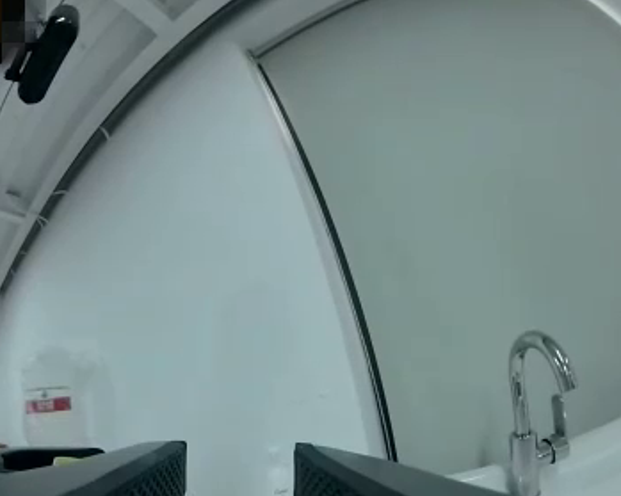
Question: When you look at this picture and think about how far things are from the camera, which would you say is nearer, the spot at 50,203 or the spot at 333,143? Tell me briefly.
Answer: It looks like the spot at 333,143 is nearer.

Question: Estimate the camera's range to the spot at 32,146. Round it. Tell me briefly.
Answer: Somewhere near 51 inches.

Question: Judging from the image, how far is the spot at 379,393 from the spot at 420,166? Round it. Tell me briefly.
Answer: It comes to 23 inches.

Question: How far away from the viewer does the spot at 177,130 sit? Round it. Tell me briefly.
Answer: Roughly 41 inches.

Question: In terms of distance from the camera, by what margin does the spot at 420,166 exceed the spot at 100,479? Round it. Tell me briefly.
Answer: 28 inches, approximately.

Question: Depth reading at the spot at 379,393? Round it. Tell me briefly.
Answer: I'd estimate 22 inches.

